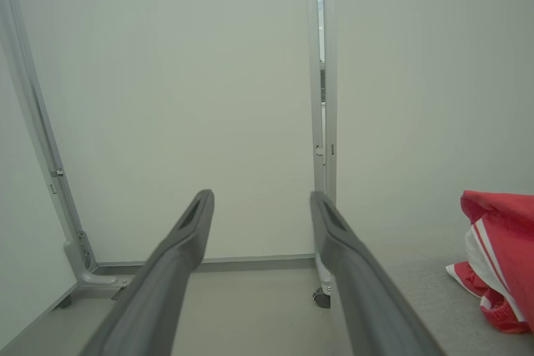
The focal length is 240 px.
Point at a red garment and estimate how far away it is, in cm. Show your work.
Pixel: (517, 236)
Edge pixels: (508, 194), (508, 332)
Size in pixels = 332 - 194 = 138 px
Actual size ≈ 16.0 cm
Distance from the camera = focal length × actual size / size in pixels = 240 × 16.0 / 138 = 27.8 cm
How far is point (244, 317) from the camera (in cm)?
76.4
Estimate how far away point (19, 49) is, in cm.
74.5
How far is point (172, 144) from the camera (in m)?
0.85
